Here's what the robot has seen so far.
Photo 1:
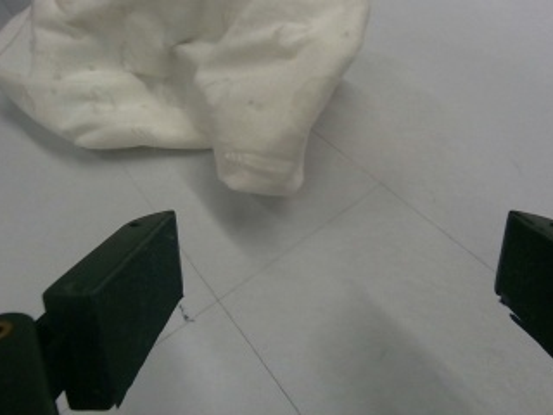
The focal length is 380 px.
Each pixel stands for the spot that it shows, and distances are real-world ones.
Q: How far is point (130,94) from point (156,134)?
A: Between point (130,94) and point (156,134), the distance is 3.0 cm.
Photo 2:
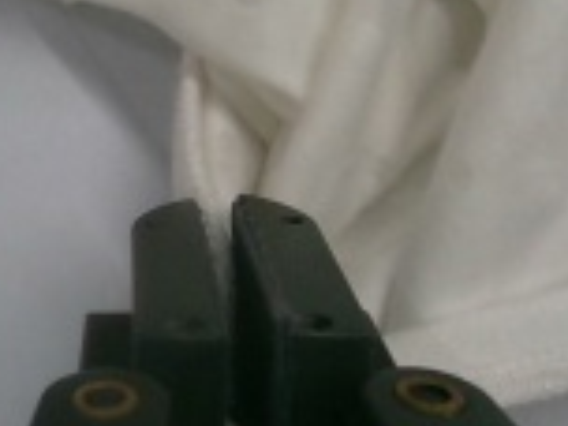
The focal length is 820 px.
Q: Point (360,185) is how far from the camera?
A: Point (360,185) sits 11.8 cm from the camera.
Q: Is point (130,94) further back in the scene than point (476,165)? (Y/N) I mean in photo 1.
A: Y.
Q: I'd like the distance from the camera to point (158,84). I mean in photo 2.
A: The depth of point (158,84) is 13.6 cm.
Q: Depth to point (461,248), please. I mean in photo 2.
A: In camera coordinates, point (461,248) has a depth of 10.9 cm.
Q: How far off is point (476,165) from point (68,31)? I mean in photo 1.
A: The segment joining point (68,31) and point (476,165) has a length of 22.4 cm.
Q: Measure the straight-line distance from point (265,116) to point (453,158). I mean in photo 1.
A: The vector from point (265,116) to point (453,158) has a length of 10.3 cm.
